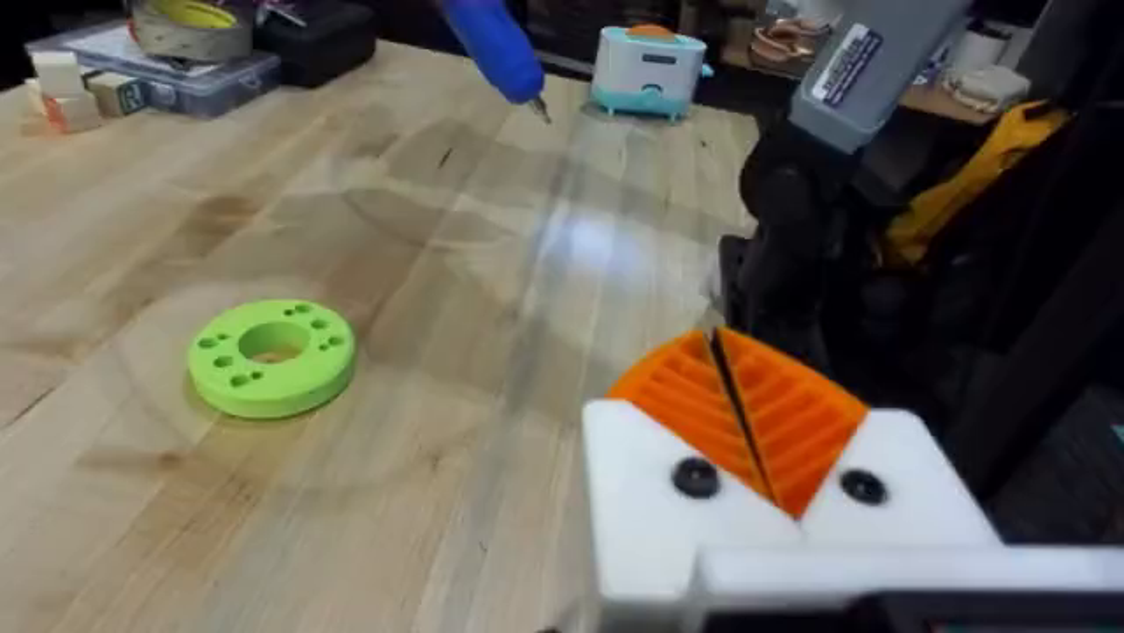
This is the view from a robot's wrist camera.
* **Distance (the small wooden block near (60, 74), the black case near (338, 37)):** 11 inches.
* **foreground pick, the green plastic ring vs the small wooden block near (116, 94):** The green plastic ring.
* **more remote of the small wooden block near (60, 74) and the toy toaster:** The toy toaster.
